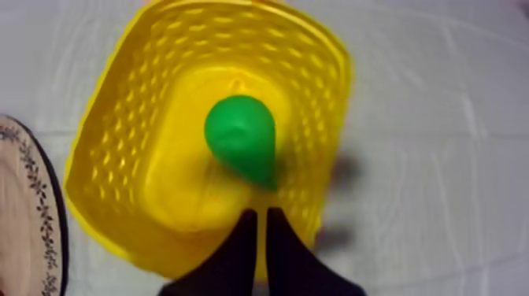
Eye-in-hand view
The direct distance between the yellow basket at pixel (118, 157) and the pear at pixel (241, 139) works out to 110 mm.
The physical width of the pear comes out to 59 mm.
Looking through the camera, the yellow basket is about 242 mm away.
